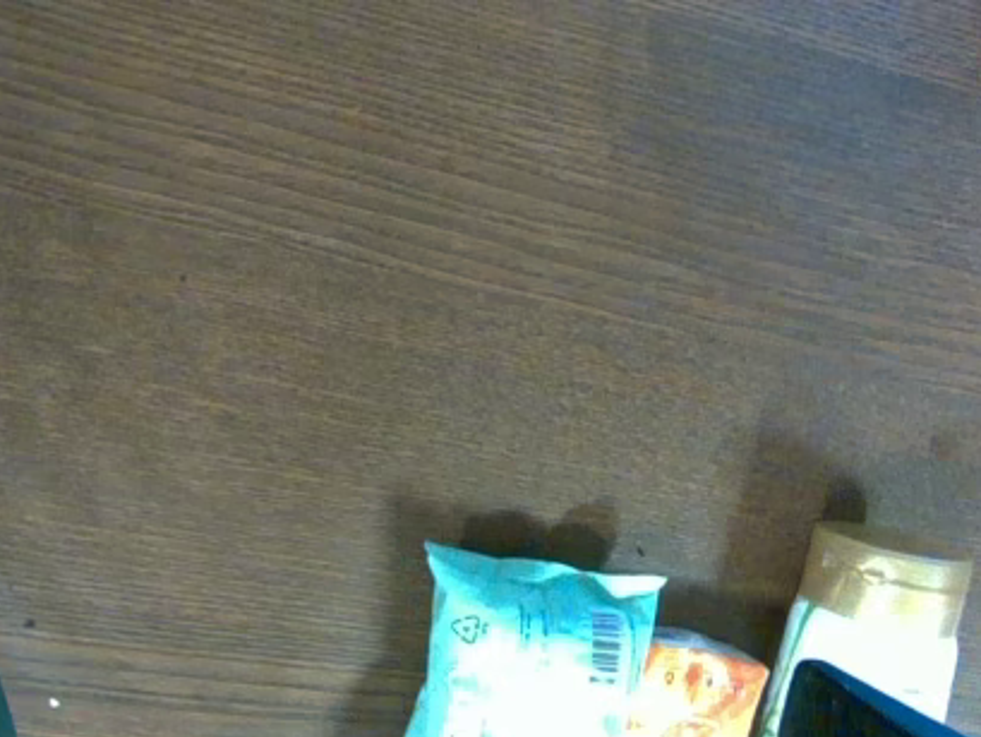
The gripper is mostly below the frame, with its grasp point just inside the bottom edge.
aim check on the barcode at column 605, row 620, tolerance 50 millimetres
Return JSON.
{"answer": false}
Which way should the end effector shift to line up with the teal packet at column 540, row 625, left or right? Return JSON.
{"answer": "right"}
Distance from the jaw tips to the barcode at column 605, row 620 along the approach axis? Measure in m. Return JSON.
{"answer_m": 0.130}
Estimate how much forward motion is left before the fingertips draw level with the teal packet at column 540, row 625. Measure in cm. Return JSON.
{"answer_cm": 12.4}
